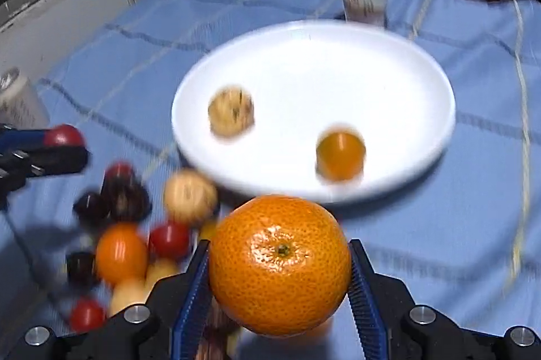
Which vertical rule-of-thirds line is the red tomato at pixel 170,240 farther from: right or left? right
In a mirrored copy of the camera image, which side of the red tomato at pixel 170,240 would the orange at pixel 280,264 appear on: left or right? left
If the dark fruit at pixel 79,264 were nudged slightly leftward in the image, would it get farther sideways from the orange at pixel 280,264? yes
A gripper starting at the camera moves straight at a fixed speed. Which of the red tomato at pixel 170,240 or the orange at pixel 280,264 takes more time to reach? the red tomato
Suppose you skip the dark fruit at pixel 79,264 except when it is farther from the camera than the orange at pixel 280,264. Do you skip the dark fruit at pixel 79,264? no
